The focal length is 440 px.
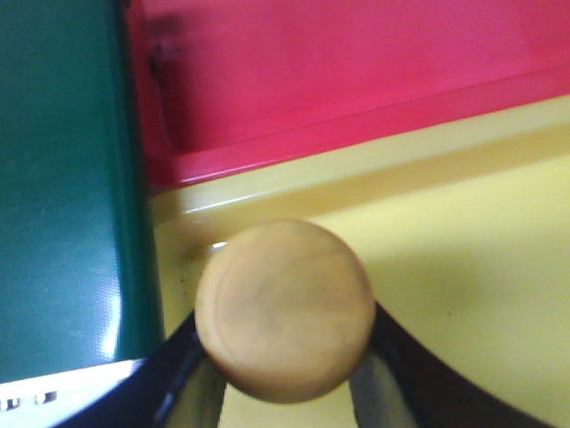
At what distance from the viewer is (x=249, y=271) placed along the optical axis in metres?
0.088

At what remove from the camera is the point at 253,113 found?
0.805 feet

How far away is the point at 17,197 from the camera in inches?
6.66

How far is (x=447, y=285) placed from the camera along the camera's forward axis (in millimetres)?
221

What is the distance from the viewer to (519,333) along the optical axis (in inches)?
8.47

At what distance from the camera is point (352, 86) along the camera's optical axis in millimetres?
246

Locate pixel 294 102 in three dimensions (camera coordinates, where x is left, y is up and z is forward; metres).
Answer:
(-0.005, 0.062, 0.246)

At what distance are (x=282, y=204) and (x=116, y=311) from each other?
8.9 cm

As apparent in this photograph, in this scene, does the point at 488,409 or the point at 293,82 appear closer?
the point at 488,409

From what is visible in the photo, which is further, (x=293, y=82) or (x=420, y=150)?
(x=293, y=82)

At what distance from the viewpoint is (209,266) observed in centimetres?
9.4

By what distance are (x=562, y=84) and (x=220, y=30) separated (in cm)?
18.0

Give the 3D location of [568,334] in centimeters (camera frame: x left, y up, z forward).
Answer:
(-13.4, -5.7, 21.4)

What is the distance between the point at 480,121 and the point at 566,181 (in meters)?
0.062

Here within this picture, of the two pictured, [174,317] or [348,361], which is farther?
[174,317]

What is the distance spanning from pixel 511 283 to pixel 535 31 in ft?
0.462

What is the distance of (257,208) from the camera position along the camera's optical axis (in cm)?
21.1

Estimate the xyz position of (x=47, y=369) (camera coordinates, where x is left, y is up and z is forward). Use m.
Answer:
(0.083, -0.054, 0.156)

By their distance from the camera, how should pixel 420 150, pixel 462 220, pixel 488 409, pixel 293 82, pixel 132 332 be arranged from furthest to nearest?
pixel 293 82 > pixel 462 220 > pixel 420 150 > pixel 132 332 > pixel 488 409

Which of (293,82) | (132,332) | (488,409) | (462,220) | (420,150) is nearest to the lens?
(488,409)

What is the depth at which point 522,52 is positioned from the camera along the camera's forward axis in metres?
0.245

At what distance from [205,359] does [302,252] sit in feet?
0.089

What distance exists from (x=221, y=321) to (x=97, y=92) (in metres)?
0.131
